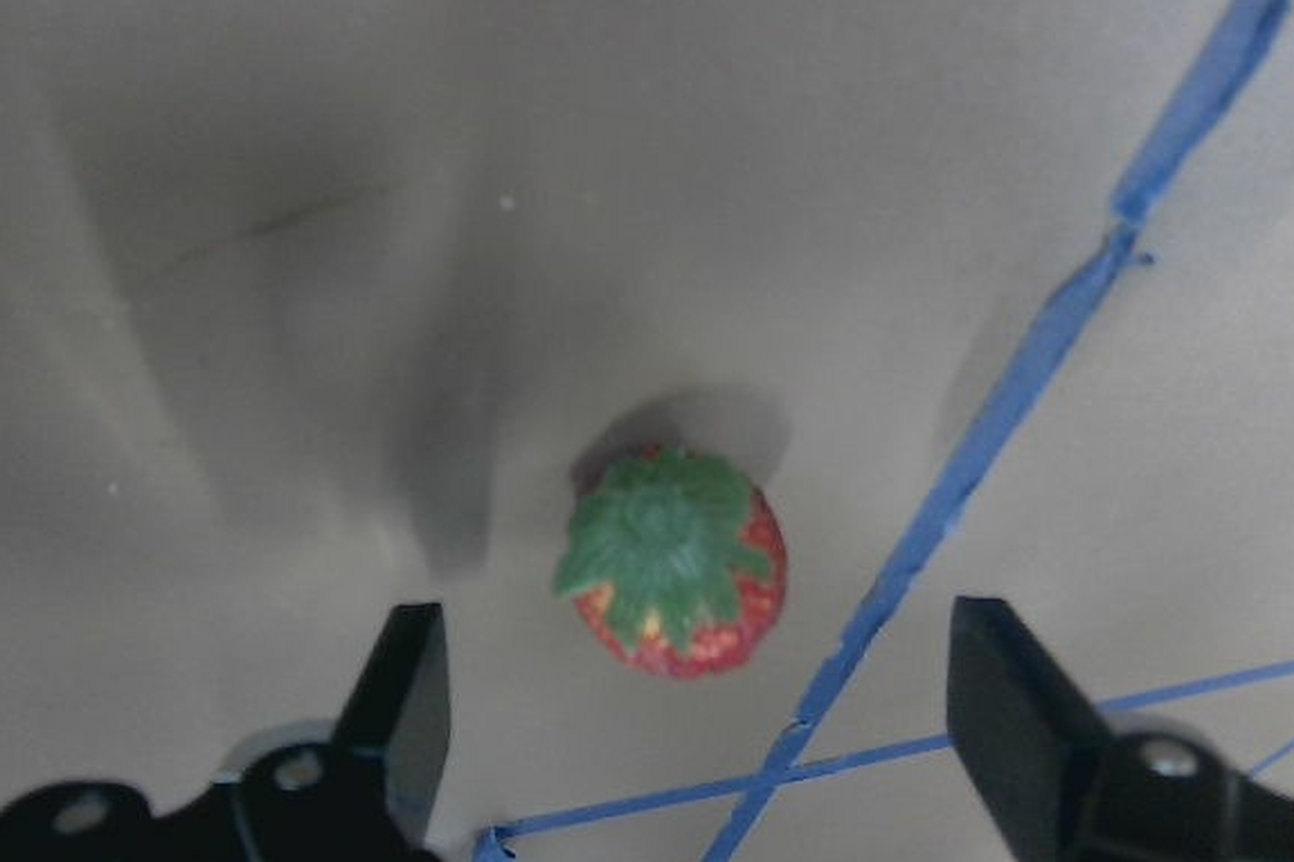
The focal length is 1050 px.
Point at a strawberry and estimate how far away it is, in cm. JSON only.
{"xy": [674, 568], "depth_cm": 13.6}
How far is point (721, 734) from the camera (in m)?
0.233
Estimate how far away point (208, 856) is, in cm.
9.9
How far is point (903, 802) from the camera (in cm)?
30.7
